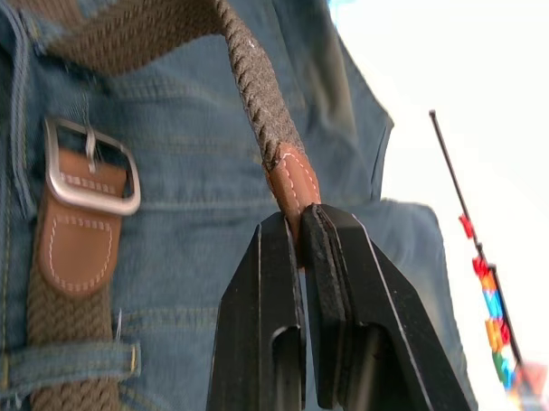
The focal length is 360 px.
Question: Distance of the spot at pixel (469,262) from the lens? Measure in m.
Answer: 0.528 m or so.

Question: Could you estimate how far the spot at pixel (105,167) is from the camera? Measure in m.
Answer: Roughly 0.157 m from the viewpoint.

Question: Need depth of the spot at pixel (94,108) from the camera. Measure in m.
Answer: Estimated at 0.173 m.

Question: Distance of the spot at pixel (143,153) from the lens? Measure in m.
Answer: I'd estimate 0.189 m.

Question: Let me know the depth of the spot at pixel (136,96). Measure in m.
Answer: About 0.197 m from the camera.

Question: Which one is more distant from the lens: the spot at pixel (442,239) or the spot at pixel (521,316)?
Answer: It's the spot at pixel (521,316).

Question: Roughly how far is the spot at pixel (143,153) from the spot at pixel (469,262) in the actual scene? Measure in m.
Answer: Approximately 0.510 m.

